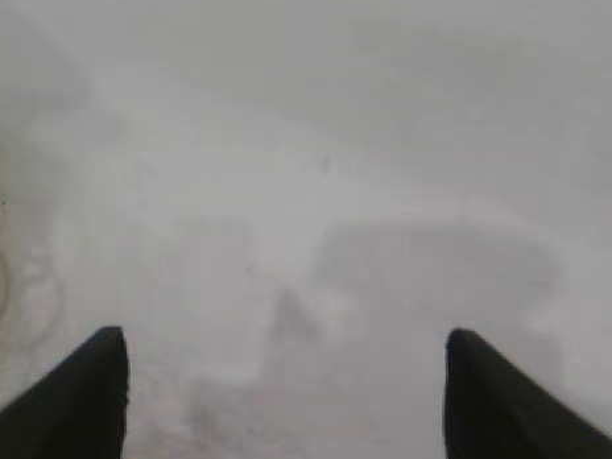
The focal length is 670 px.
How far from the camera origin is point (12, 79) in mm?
294

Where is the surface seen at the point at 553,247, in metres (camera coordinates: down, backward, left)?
(0.006, -0.244, -0.087)

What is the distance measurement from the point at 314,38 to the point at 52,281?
14.5 centimetres

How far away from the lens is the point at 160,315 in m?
0.263

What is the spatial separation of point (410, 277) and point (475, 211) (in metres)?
0.034

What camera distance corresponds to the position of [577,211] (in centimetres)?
24.4

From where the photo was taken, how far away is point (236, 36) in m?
0.279

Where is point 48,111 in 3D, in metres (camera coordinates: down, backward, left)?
(-0.051, -0.288, 0.111)

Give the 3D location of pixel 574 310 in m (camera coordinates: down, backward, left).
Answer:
(0.028, -0.239, -0.092)

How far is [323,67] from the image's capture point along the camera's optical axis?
27.0cm

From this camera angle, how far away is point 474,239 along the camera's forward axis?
0.248 meters

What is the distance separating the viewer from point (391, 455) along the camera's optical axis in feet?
0.790

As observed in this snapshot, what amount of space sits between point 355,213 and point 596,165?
0.287 ft

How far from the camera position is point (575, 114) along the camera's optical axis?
0.250 meters

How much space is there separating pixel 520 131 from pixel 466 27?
0.154ft

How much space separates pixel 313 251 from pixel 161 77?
0.100m

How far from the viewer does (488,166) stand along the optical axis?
252 millimetres

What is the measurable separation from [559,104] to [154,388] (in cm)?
18.5
